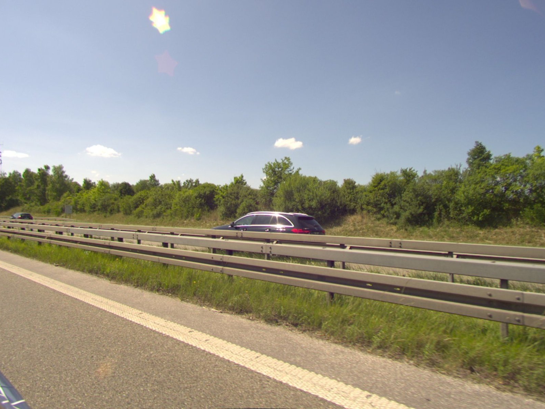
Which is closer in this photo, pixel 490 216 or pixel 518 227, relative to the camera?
pixel 518 227

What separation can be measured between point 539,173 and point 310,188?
18674 mm

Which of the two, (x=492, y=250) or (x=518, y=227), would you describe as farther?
(x=518, y=227)

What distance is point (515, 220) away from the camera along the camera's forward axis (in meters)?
26.0

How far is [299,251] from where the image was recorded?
8.12m

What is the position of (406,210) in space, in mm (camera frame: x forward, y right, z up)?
(30930, 11951, -517)

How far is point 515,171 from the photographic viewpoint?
86.4ft

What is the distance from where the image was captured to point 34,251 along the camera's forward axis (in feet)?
34.4

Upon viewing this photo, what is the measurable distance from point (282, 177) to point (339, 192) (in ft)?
26.7

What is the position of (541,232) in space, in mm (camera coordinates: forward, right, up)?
(24470, 18743, -1892)

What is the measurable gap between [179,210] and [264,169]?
17.1m

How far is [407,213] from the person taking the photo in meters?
30.0

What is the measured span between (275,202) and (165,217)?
23.8m

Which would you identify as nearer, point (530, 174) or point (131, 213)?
point (530, 174)

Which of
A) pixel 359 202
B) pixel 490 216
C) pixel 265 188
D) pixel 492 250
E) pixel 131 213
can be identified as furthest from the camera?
pixel 131 213

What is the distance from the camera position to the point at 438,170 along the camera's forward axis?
30927 mm

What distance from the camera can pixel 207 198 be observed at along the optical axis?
50075 millimetres

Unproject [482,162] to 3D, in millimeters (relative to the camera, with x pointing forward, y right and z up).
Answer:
(28645, 17240, 3339)

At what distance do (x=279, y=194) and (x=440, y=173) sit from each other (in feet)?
52.1

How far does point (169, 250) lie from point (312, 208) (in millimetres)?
25667

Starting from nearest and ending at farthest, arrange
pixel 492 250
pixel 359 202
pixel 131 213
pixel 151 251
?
pixel 492 250
pixel 151 251
pixel 359 202
pixel 131 213

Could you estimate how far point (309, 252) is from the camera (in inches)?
312

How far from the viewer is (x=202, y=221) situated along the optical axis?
156ft
